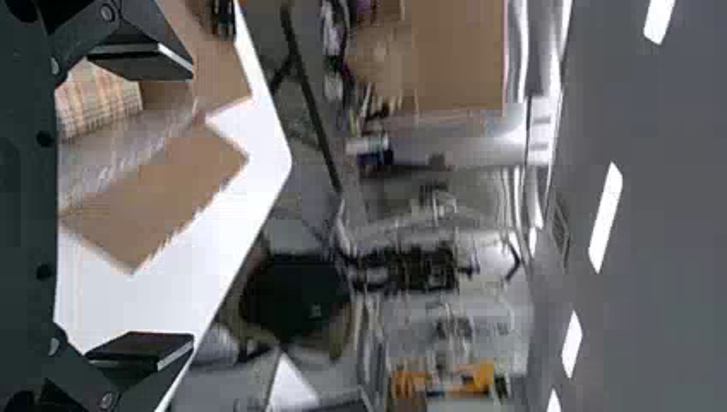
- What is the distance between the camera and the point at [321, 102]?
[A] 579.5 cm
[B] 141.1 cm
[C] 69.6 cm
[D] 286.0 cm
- B
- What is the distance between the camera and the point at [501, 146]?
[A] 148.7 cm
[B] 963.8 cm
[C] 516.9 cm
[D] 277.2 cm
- C
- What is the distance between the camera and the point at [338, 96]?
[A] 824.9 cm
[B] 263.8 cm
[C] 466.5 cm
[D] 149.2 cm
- D
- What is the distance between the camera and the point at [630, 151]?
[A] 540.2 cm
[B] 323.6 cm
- B
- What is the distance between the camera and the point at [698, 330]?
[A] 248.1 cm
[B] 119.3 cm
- A
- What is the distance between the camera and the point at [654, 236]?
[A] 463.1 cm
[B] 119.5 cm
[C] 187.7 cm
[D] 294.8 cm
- D
